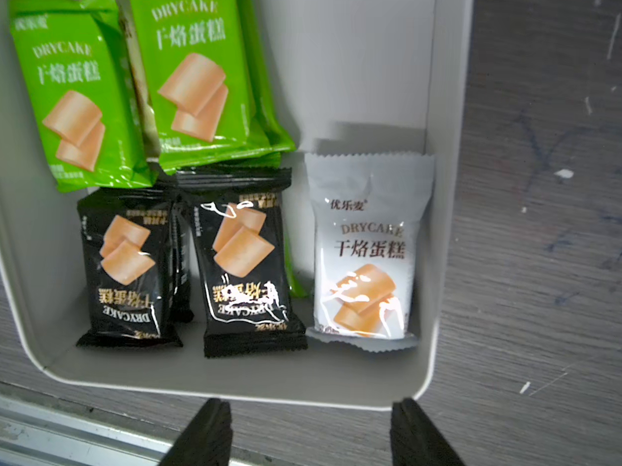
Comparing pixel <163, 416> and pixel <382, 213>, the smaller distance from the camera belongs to pixel <382, 213>.
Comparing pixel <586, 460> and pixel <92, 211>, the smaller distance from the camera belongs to pixel <92, 211>.
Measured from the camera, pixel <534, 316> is 0.18 metres away.
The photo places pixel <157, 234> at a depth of 0.16 metres.
